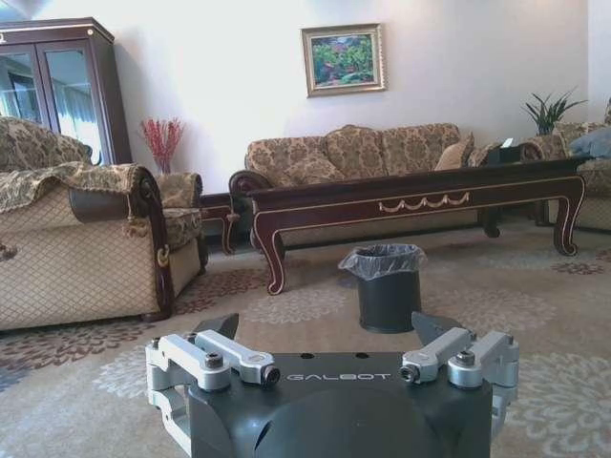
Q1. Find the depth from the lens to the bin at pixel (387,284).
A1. 1.21 meters

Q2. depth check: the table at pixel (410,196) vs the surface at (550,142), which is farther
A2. The surface at (550,142)

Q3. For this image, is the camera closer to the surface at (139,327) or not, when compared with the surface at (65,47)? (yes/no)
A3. Yes

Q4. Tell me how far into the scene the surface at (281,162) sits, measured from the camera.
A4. 3.44 meters

